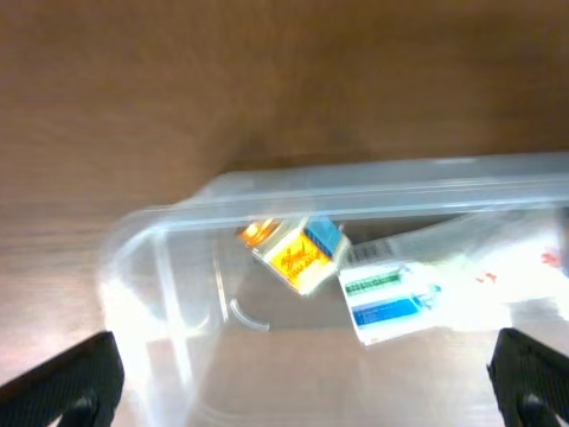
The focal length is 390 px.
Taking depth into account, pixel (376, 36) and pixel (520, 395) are 176 mm apart.
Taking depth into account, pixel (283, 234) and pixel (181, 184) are 81 mm apart.
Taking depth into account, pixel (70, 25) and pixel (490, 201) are 250 mm apart.
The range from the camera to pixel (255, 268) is 243 mm.
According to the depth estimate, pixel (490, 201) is 218 mm from the camera.
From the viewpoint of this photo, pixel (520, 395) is 80 mm away.
